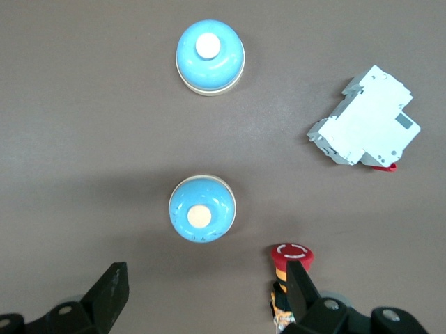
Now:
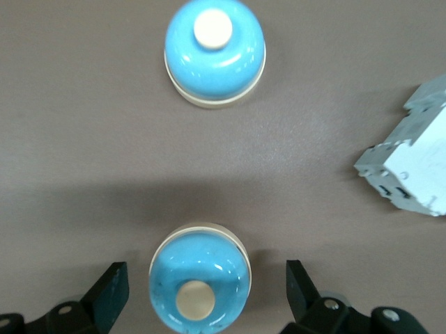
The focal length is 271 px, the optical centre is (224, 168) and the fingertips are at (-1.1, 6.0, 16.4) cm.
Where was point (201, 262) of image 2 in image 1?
[203, 196]
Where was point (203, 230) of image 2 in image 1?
[203, 177]
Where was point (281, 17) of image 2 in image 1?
[257, 30]
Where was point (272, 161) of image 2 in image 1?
[250, 131]
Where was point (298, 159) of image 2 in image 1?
[268, 130]
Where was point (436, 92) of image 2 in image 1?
[356, 84]
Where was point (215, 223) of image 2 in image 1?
[211, 174]
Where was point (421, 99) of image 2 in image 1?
[349, 88]
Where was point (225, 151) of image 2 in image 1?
[218, 125]
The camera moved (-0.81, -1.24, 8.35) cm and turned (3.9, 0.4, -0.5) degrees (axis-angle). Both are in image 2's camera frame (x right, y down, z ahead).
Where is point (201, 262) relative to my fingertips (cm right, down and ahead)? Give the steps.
Match in image 1: (203, 196)
Lens distortion: small
Without the rotation = (203, 196) rotated by (-3.9, -0.4, 0.5) degrees = (201, 215)
Shift in y = 215 - 262 = -47 px
Pixels from centre = 215 - 168 = 47 px
Depth = (focal length × move down - pixels from centre × move ahead) / shift = (271 × (-1.24) - 47 × 8.35) / (-47) = (-336.04 - 392.45) / (-47) = -728.49 / (-47) = 15.5 cm
Right of the camera = (x - centre x) × depth / focal length = (201 - 224) × 15.5 / 271 = -1.3 cm
Down from the camera = (y - centre y) × depth / focal length = (262 - 168) × 15.5 / 271 = 5.4 cm
Offset = (right, down, depth) - fingertips = (-1.3, 5.4, 15.5) - (-1.1, 6.0, 16.4) = (-0.2, -0.6, -0.9) cm
Would closing now pinch that exact spot? yes
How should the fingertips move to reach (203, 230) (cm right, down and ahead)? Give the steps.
Match in image 1: (203, 177)
Lens distortion: small
Without the rotation = (203, 177) rotated by (-3.9, -0.4, 0.5) degrees = (201, 195)
Shift in y = 195 - 230 = -35 px
Pixels from centre = 195 - 168 = 27 px
Depth = (focal length × move down - pixels from centre × move ahead) / shift = (271 × (-1.24) - 27 × 8.35) / (-35) = (-336.04 - 225.45) / (-35) = -561.49 / (-35) = 16.0 cm
Right of the camera = (x - centre x) × depth / focal length = (203 - 224) × 16.0 / 271 = -1.2 cm
Down from the camera = (y - centre y) × depth / focal length = (230 - 168) × 16.0 / 271 = 3.7 cm
Offset = (right, down, depth) - fingertips = (-1.2, 3.7, 16.0) - (-1.1, 6.0, 16.4) = (-0.1, -2.3, -0.4) cm
Would closing now pinch that exact spot? no
